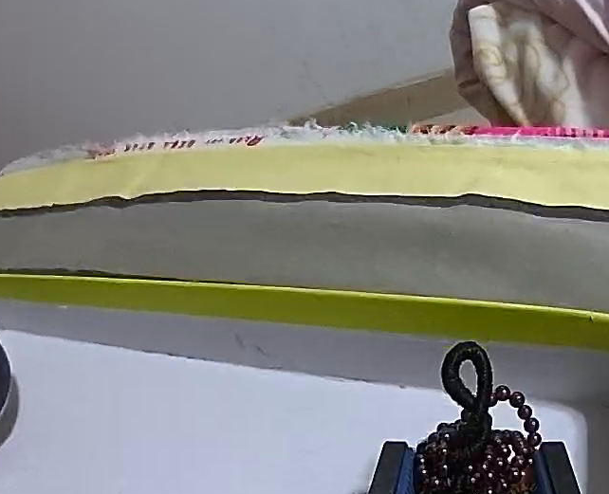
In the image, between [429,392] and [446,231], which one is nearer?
[429,392]

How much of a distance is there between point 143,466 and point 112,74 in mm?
1125

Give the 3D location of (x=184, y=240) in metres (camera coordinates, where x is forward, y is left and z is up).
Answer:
(0.248, 0.052, 0.004)

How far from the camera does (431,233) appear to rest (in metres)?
0.200

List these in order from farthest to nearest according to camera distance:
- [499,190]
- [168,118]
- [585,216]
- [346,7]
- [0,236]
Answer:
1. [168,118]
2. [346,7]
3. [0,236]
4. [499,190]
5. [585,216]

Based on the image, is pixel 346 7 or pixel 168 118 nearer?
pixel 346 7

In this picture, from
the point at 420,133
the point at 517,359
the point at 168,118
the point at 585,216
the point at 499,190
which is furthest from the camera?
the point at 168,118

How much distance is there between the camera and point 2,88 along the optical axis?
113.0 centimetres

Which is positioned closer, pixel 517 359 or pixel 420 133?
pixel 517 359

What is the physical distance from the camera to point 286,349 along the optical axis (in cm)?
16.8

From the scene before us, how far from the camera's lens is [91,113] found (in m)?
1.189

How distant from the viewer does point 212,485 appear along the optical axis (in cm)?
15.4

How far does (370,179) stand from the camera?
0.233 m

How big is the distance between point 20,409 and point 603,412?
0.207 m

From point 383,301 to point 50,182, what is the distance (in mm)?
287

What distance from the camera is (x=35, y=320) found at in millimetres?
227

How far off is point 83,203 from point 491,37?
1.165 ft

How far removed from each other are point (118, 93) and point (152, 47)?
4.83 inches

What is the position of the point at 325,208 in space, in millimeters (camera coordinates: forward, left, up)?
(229, -8, 15)

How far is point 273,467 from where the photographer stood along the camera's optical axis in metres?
0.152

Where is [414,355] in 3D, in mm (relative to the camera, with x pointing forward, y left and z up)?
(146, -28, -28)

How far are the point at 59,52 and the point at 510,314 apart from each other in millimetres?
1206

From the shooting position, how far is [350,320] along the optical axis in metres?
0.151
